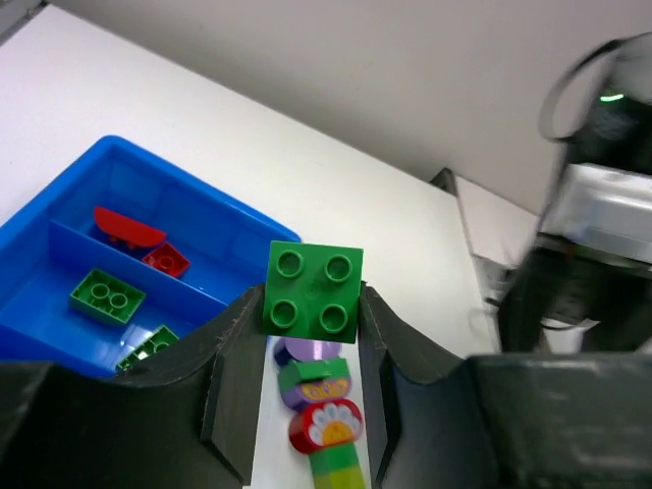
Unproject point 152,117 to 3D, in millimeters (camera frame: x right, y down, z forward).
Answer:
(-221, -158, 493)

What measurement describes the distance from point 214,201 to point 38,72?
0.283 metres

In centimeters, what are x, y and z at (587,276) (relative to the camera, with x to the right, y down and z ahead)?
(15.1, 1.9, 23.2)

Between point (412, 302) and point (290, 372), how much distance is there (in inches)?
9.15

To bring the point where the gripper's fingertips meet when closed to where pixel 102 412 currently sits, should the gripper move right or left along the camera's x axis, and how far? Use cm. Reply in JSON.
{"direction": "left", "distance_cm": 1.9}

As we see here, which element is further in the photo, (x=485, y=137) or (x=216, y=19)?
(x=485, y=137)

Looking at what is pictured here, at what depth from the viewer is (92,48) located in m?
0.507

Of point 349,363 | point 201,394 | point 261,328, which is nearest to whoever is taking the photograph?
point 201,394

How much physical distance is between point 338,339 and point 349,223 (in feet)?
1.452

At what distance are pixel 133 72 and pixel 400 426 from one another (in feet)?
1.933

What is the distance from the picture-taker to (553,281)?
0.763 feet

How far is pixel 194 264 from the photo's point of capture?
1.338ft

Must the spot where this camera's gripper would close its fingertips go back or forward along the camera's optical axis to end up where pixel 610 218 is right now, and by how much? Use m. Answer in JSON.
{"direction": "forward", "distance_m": 0.029}

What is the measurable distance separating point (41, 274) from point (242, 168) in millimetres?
263

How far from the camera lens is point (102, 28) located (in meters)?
0.590

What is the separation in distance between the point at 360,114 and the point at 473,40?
20.8cm

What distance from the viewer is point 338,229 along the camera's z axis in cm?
54.9

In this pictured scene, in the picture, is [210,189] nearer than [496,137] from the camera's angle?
Yes

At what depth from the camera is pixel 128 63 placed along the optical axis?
525 mm

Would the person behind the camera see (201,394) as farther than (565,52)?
No

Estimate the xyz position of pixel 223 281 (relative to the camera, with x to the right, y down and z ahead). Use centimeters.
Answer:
(-11.0, 3.8, 41.4)

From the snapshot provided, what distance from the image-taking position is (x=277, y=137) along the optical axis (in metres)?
0.594

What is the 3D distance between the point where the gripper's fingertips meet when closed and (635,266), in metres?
0.185

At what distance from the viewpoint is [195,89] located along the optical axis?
22.13 inches

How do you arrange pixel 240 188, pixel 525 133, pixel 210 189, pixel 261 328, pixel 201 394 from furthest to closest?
1. pixel 525 133
2. pixel 240 188
3. pixel 210 189
4. pixel 261 328
5. pixel 201 394

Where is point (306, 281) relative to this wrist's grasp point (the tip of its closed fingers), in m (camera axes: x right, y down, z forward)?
(-0.001, -0.006, -0.018)

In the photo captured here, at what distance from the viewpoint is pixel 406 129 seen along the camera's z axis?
71.8 cm
